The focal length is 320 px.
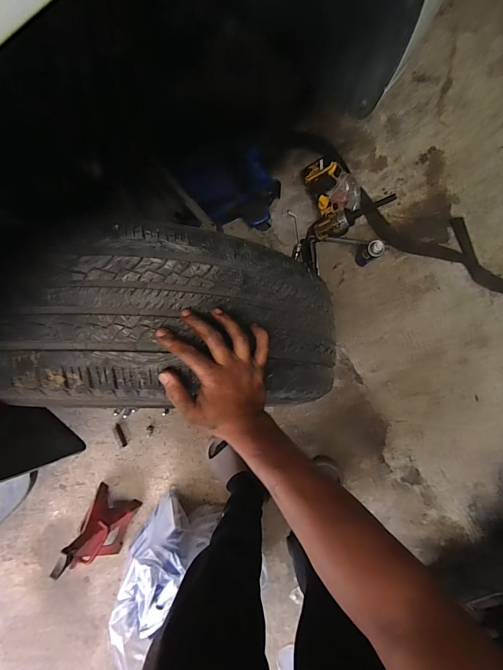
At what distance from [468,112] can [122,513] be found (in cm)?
180.0

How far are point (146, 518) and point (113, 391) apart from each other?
944 mm

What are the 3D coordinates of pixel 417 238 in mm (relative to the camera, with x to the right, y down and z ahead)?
(581, -337, 1112)

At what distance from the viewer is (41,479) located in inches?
43.57

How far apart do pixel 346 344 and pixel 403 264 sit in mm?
335

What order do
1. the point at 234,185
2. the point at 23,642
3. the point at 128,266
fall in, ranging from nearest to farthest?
1. the point at 128,266
2. the point at 234,185
3. the point at 23,642

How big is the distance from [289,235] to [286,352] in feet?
2.54

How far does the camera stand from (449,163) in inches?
42.97

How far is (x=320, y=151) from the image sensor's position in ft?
3.63

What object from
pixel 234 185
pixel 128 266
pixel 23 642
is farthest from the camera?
pixel 23 642

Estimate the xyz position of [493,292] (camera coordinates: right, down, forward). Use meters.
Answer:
(0.813, -0.143, 1.066)

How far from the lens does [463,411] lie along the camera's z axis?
1.08 metres

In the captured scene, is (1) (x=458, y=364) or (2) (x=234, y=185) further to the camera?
(1) (x=458, y=364)

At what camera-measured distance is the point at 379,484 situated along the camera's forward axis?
1.08 meters

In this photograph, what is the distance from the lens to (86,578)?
3.561 feet

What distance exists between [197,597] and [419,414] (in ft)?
2.89

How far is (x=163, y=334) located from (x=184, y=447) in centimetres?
85.1

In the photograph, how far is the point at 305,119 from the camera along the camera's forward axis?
1.08 metres

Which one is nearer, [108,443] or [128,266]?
[128,266]

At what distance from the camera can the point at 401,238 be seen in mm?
1121

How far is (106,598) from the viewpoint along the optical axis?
3.579 feet

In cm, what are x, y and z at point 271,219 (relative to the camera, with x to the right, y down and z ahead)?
(7.1, -40.7, 111.9)

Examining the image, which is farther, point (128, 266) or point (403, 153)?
point (403, 153)
